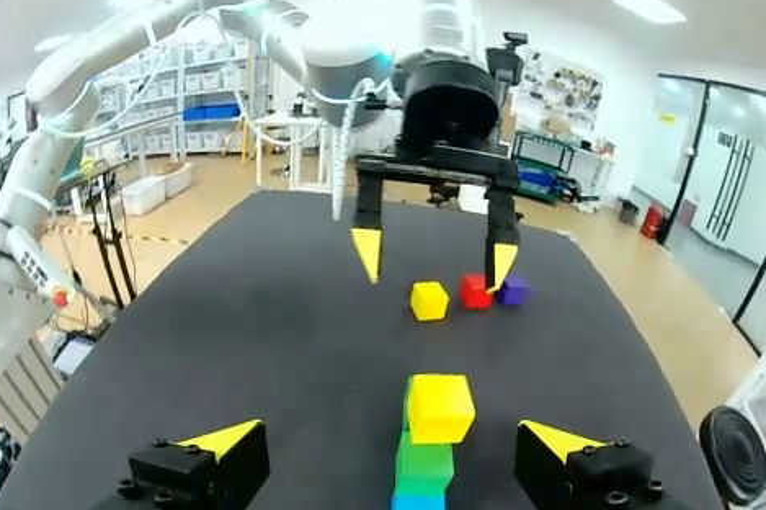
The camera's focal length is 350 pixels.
object width the yellow cube at (x=443, y=411): 1.4 inches
the green cube at (x=423, y=473) to the purple cube at (x=515, y=288) dist: 11.7 inches
